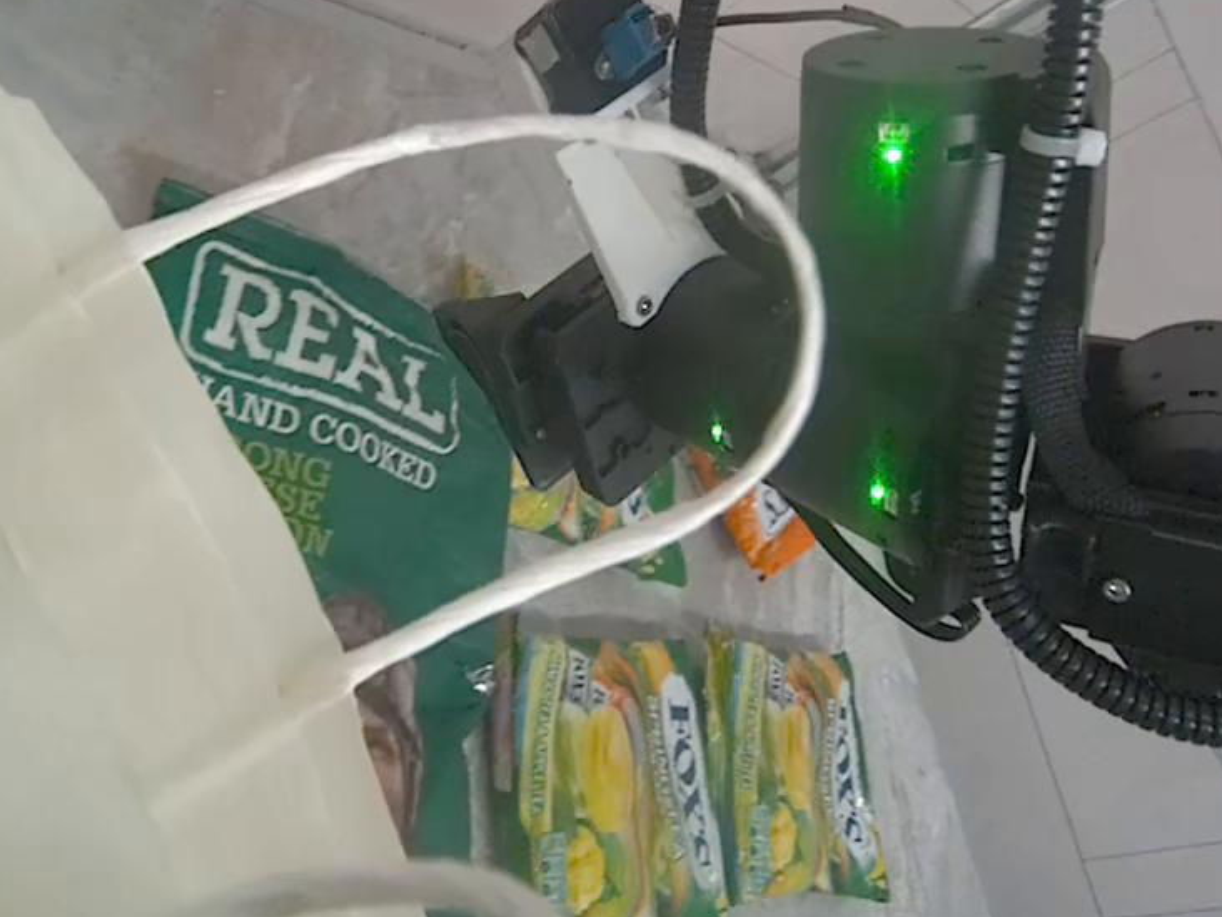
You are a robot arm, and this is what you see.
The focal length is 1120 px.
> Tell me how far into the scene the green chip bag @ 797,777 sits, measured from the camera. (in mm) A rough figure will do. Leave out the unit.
630
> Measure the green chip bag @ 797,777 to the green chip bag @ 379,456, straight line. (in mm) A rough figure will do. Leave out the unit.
305
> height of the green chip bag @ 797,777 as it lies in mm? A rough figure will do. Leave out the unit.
19
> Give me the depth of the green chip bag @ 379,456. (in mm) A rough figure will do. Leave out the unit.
518
